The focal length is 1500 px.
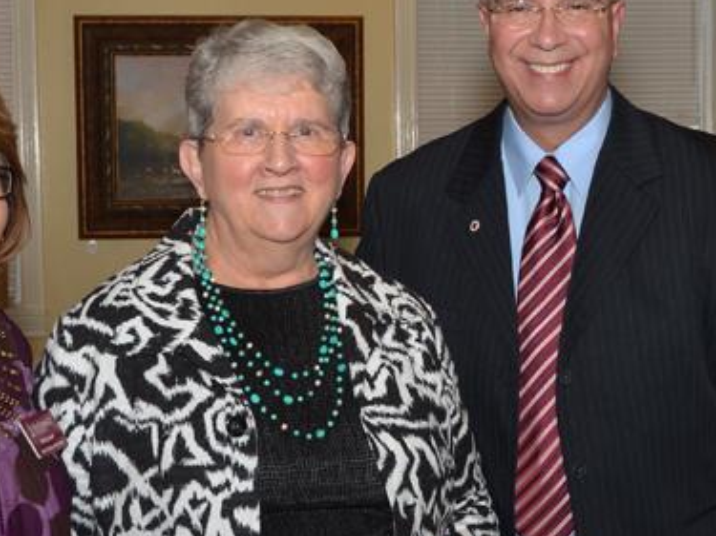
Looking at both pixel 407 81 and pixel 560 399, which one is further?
pixel 407 81

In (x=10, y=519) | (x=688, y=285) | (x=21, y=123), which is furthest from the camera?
(x=21, y=123)

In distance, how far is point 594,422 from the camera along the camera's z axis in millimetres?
2230

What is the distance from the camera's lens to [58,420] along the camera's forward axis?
199 centimetres

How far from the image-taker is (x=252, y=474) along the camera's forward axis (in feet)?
6.40

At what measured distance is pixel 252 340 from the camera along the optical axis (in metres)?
2.06

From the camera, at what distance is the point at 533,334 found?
2.29 metres

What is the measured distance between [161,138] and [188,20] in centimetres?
49

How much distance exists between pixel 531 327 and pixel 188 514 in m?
0.64

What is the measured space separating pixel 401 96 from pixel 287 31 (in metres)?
4.22

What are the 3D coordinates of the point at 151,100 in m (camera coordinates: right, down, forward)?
(-0.84, -0.68, 6.20)

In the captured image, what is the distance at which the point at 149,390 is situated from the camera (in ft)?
6.47

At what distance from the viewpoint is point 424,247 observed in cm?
242

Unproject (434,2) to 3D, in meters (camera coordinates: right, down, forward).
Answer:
(0.32, -1.10, 6.23)

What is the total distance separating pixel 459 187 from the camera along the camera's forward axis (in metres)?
2.42

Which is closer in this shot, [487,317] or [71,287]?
[487,317]

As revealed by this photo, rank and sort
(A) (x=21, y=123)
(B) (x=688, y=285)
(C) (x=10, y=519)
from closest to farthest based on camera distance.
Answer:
1. (C) (x=10, y=519)
2. (B) (x=688, y=285)
3. (A) (x=21, y=123)

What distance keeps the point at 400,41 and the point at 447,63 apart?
218mm

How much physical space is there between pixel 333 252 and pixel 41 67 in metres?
4.26

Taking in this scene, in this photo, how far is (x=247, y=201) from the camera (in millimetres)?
2047

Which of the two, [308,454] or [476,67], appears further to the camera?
[476,67]

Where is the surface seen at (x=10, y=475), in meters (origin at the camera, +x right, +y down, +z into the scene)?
(-0.43, 0.26, 1.87)

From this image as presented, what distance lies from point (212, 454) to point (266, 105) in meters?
0.47
